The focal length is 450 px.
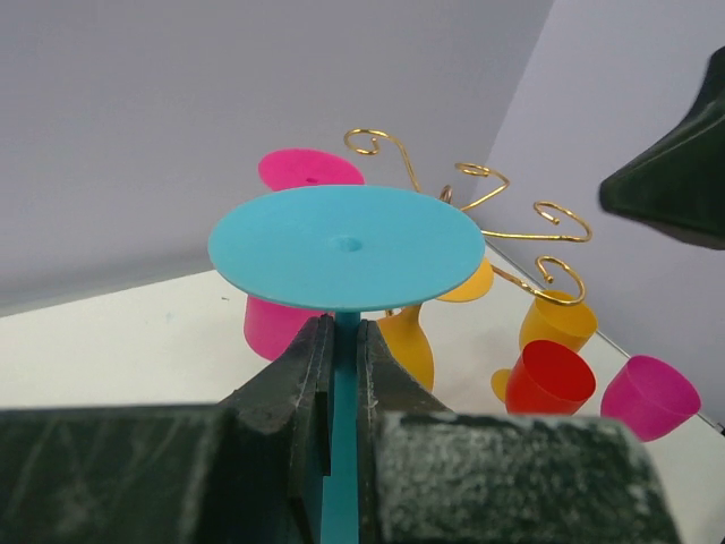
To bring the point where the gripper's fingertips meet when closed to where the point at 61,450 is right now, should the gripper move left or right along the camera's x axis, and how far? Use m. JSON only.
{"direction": "left", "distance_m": 0.018}

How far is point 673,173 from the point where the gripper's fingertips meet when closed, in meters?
0.148

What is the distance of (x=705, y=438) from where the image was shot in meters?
0.679

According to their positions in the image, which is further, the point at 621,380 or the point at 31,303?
the point at 31,303

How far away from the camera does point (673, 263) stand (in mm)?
752

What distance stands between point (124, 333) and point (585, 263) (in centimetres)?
81.9

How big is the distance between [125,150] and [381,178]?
45.3 centimetres

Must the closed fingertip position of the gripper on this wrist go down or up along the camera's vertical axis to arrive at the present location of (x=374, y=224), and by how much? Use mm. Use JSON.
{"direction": "up", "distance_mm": 31}

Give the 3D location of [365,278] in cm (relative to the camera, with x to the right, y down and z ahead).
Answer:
(0.0, 0.0, 10.6)

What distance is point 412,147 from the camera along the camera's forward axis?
33.76 inches

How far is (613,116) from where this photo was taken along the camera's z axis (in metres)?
0.779

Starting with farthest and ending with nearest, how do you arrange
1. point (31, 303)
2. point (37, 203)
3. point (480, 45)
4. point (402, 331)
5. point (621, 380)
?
point (480, 45), point (31, 303), point (37, 203), point (621, 380), point (402, 331)

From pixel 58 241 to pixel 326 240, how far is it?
62.0 cm

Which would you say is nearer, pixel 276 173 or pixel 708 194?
pixel 708 194

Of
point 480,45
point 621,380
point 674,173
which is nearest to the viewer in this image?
point 674,173

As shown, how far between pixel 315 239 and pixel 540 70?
2.996 ft

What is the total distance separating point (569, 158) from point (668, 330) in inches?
14.37

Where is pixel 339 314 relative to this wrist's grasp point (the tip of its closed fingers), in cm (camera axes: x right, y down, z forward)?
(-0.4, -0.5, -1.6)

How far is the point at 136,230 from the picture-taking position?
2.115 feet

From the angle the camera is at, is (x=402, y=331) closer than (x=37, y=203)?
Yes

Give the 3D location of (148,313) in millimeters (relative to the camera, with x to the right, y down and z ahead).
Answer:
(-311, 53, 629)

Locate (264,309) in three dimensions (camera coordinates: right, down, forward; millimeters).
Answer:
(-84, 27, 362)

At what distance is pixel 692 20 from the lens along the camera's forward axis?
2.179 feet

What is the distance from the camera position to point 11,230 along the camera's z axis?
54.8 centimetres

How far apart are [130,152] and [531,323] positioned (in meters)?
0.562

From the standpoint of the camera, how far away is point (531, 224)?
0.958 m

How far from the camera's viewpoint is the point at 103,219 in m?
0.605
